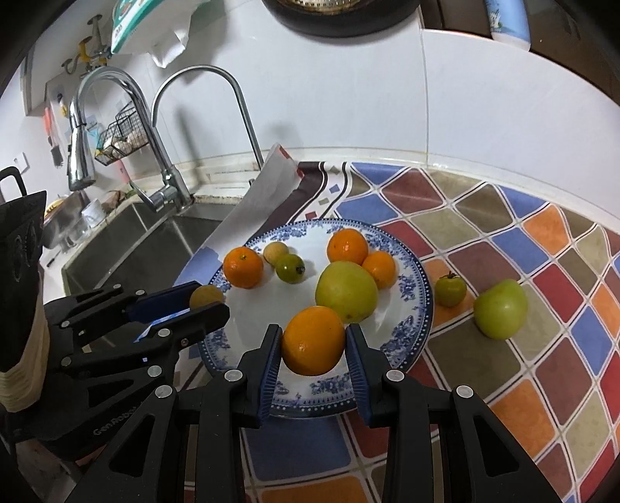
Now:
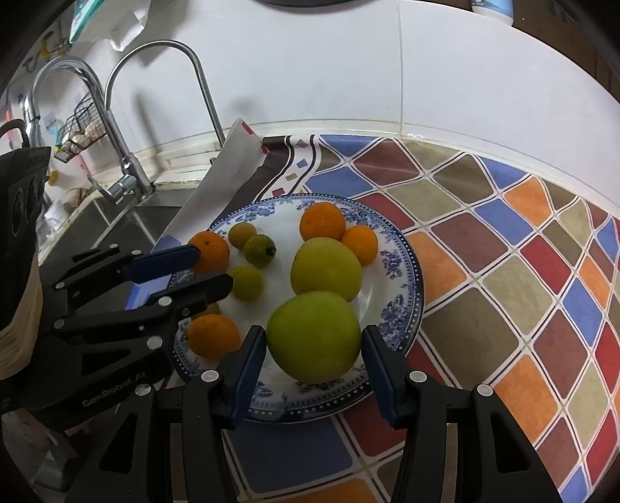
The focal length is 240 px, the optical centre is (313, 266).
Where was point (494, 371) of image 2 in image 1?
[493, 392]
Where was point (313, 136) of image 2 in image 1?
[345, 163]
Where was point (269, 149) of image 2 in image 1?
[304, 173]
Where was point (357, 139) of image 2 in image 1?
[386, 168]
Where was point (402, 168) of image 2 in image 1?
[426, 197]
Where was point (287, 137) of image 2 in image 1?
[321, 163]
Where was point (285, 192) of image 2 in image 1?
[317, 215]
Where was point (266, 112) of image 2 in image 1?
[301, 137]
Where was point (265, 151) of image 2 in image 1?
[300, 174]
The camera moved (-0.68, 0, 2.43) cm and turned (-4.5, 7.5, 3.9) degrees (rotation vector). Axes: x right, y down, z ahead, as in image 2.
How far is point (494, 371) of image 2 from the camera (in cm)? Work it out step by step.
Match in image 1: (493, 392)
Lens distortion: too large to triangulate
Depth by eye ≈ 12.5 cm
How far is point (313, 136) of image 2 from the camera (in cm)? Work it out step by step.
Match in image 1: (345, 163)
Lens distortion: too large to triangulate
Depth by eye ≈ 29.7 cm
